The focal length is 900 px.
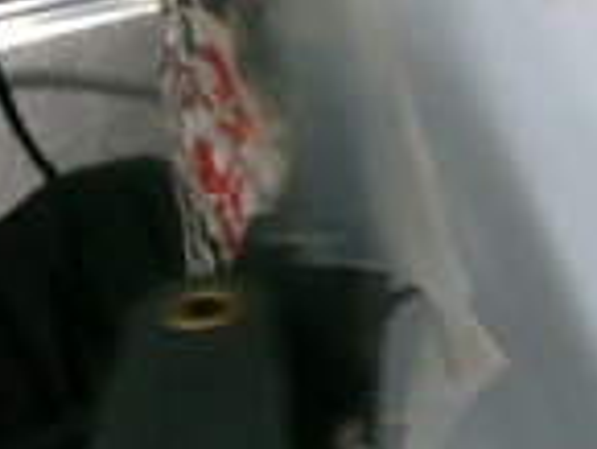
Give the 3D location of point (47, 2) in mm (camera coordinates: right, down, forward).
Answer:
(-406, -367, 1504)

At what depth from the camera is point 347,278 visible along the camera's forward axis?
0.080 metres

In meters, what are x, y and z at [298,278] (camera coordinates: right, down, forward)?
(0.000, 0.005, 0.082)

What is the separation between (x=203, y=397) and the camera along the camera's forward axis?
6.6 cm

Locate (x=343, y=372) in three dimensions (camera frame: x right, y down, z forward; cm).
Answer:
(0.4, 1.2, 7.8)

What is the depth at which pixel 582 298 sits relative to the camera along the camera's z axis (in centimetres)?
31.8

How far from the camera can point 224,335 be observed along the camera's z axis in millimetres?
72

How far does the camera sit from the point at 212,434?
0.062 m

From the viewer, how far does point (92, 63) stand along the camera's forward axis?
1.401m

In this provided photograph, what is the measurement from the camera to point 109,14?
4.797 feet

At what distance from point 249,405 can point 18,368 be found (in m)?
0.301

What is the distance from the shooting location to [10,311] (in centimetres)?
37.2

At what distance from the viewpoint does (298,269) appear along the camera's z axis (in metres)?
0.083
